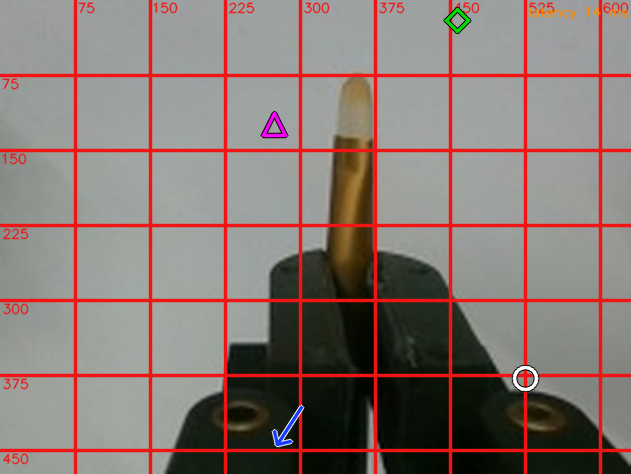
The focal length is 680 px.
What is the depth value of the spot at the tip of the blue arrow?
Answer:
About 0.061 m.
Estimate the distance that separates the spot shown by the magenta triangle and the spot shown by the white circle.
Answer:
About 0.154 m.
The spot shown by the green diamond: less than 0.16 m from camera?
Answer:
No.
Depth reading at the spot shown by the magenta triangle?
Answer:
About 0.307 m.
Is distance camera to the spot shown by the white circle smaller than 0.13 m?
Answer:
No.
